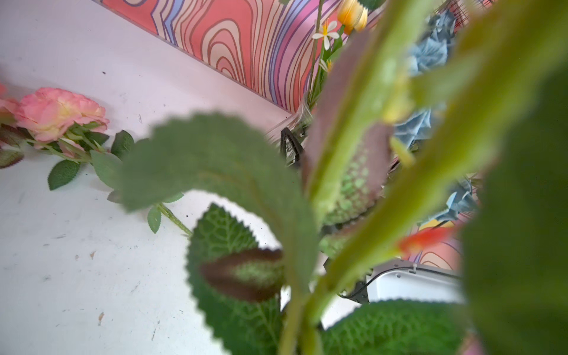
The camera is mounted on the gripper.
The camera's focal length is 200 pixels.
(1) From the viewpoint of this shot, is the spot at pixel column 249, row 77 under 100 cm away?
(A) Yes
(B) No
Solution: A
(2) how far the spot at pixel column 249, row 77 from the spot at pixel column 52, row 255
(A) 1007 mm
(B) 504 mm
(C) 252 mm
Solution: B
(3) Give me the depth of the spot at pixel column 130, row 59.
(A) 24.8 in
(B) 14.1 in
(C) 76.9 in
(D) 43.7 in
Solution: B
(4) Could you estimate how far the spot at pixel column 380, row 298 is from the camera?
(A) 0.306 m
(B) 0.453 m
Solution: A
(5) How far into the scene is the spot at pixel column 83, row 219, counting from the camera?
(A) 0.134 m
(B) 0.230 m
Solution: B
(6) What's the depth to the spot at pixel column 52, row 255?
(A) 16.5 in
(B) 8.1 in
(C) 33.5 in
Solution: B
